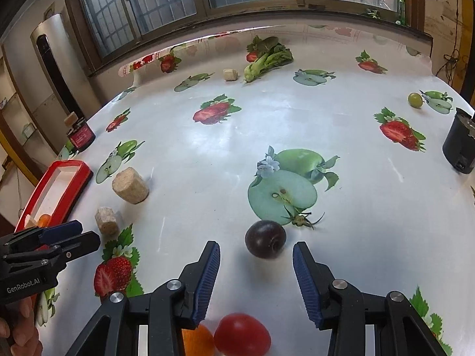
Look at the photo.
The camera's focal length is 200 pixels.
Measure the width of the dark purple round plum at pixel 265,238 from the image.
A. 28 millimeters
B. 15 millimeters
A
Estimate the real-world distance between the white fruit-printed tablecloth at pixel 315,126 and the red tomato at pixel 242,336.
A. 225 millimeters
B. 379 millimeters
A
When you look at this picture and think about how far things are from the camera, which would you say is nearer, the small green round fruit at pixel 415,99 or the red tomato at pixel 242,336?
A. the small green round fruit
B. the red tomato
B
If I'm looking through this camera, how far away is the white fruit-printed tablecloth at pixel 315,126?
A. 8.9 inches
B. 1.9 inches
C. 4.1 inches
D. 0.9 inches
A
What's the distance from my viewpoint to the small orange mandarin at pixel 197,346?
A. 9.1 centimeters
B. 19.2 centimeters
A
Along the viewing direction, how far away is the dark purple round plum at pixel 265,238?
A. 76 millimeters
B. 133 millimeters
B
